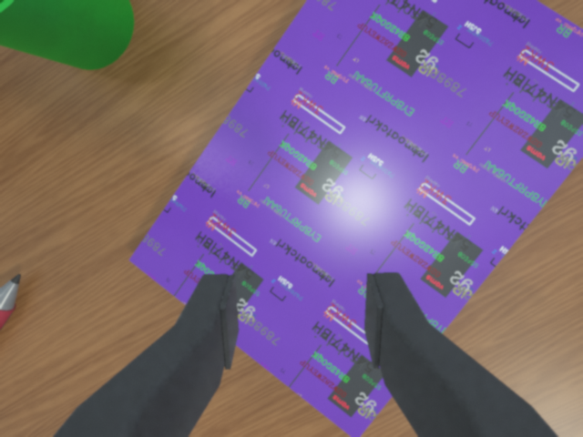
**Question:** Give the depth of the book at pixel 373,177 relative to the camera.
**Answer:** 24.2 cm

**Question:** Could you tell me how far apart the spot at 354,242 and the book at pixel 373,177 really are?
**Answer:** 3.7 cm

**Question:** Between the spot at 345,283 and the spot at 402,95, what's the distance?
**Answer:** 10.8 cm

**Question:** Estimate how far from the lens the spot at 439,18 is.
**Answer:** 23.5 cm

**Question:** depth from camera for the spot at 345,283
**Answer:** 24.5 cm

